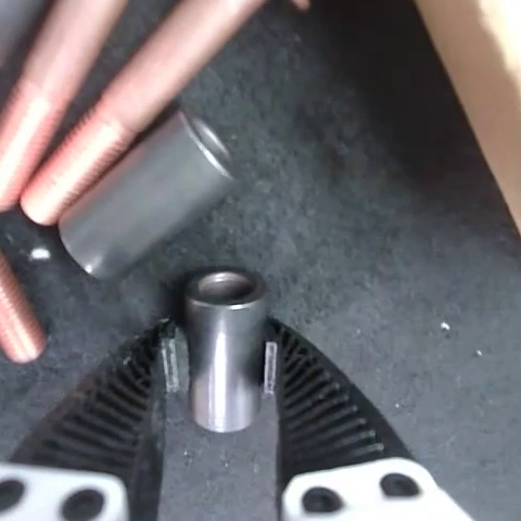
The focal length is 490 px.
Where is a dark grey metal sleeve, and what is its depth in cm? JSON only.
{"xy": [175, 176], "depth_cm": 10.6}
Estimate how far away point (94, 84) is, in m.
0.110
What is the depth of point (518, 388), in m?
0.149
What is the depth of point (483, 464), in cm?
16.2
